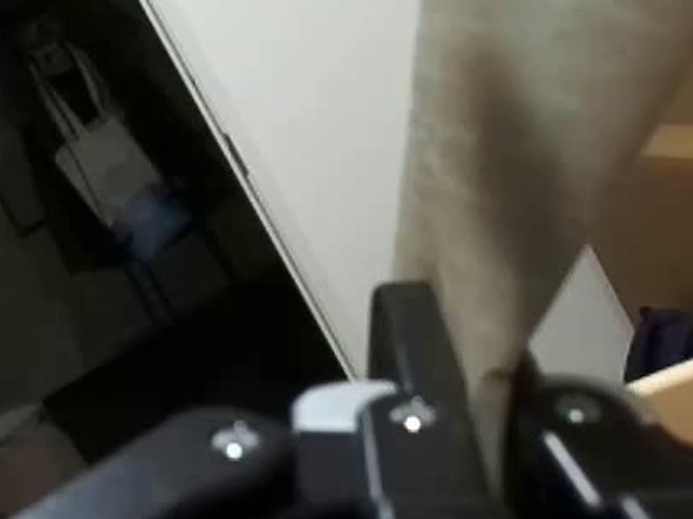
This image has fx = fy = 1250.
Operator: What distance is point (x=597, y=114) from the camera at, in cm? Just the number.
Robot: 14.7
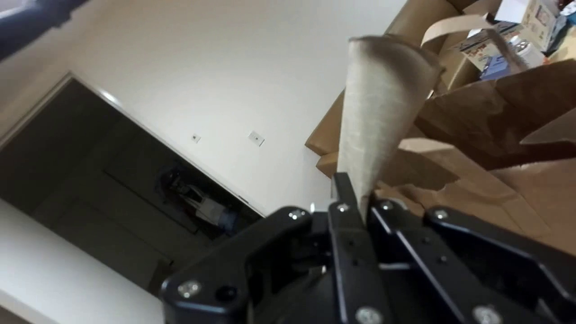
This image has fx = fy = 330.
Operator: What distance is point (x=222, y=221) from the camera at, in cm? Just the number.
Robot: 399.5
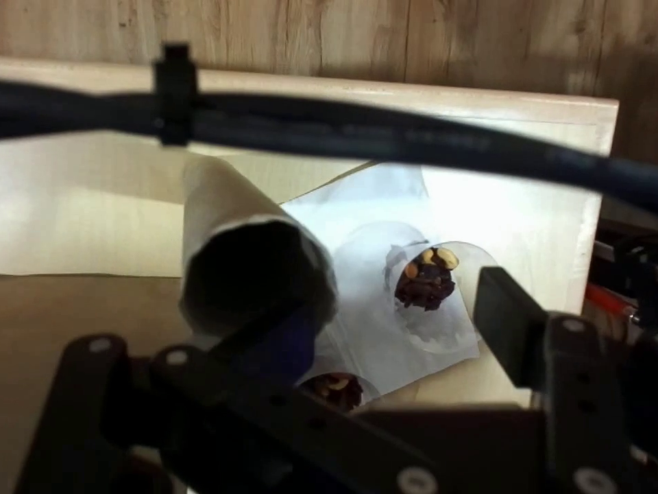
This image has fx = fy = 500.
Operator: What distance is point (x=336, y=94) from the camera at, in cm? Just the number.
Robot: 39.9
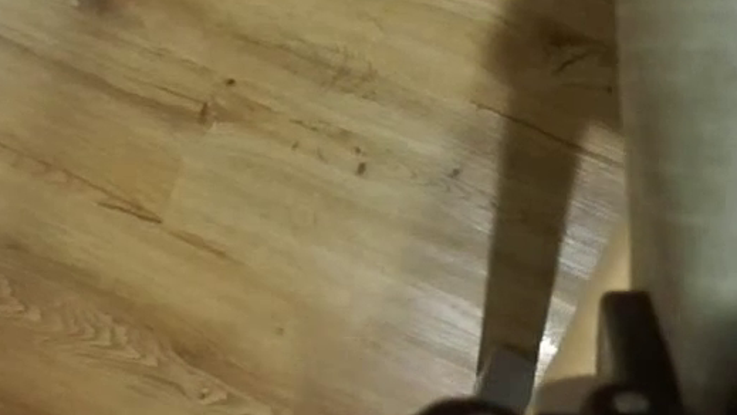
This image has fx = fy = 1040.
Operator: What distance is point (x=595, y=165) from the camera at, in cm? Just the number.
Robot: 96.9
